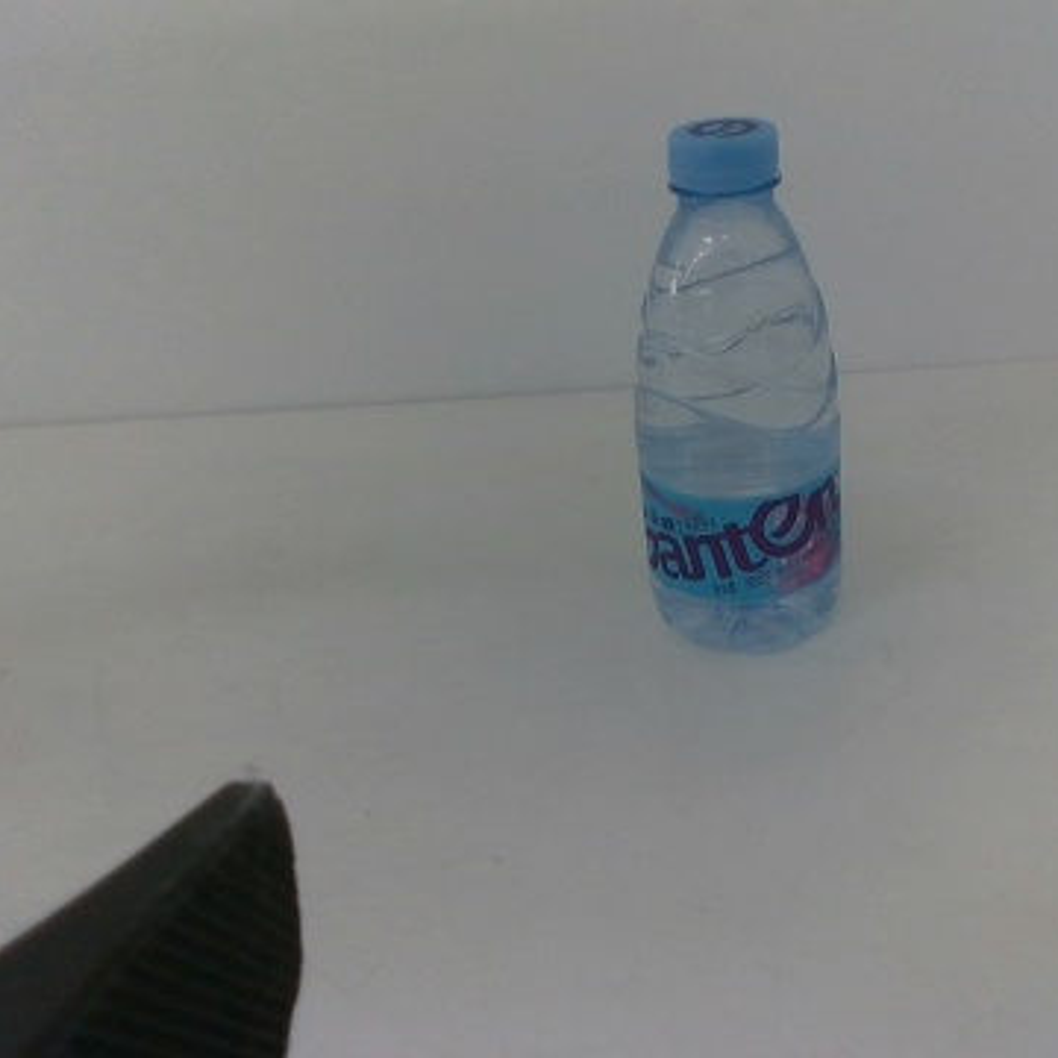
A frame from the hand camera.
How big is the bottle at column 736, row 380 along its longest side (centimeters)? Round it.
about 17 cm
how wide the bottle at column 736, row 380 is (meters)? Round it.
about 0.06 m
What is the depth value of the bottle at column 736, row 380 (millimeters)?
about 392 mm
